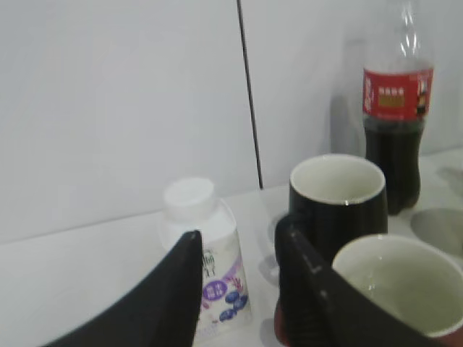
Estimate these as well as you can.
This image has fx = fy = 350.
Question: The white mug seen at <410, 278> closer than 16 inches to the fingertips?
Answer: yep

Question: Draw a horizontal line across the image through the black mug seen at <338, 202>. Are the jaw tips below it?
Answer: yep

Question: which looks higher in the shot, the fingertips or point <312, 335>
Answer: the fingertips

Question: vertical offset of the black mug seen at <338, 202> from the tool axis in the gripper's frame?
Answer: 2.2 inches down

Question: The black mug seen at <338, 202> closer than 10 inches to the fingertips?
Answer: yep

